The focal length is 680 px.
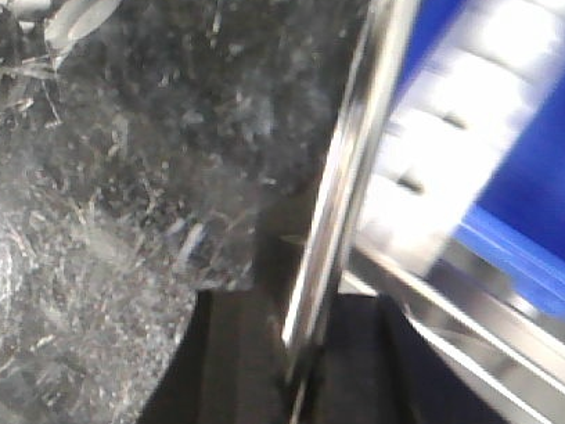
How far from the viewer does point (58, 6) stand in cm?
15.5

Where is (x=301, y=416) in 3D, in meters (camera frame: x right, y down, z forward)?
(0.002, 0.026, 0.092)

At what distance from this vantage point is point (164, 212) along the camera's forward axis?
0.515 ft

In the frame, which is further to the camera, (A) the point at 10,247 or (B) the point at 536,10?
(B) the point at 536,10

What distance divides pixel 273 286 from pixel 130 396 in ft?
0.271

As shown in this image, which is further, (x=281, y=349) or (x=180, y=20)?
(x=180, y=20)

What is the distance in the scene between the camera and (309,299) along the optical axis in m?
0.108

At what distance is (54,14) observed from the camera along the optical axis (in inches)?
6.14

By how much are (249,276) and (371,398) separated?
0.062 metres

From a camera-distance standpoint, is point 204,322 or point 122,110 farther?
point 122,110

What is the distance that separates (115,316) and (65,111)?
5.1 cm

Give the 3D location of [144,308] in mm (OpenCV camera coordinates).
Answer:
(-33, 23, 168)

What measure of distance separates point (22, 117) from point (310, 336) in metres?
0.098

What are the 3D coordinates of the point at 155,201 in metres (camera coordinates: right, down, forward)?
(-0.029, -0.002, 0.157)

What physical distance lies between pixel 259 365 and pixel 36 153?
0.097m

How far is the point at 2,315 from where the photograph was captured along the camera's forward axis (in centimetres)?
17.3

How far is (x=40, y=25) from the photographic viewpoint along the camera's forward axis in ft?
0.519

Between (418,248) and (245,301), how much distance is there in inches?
9.13

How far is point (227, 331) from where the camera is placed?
96 mm

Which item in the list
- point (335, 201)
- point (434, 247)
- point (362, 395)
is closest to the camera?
point (362, 395)

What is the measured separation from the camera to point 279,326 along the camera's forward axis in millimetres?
101

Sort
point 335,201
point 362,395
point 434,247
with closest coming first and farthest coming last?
point 362,395, point 335,201, point 434,247

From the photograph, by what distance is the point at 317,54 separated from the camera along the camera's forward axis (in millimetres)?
140
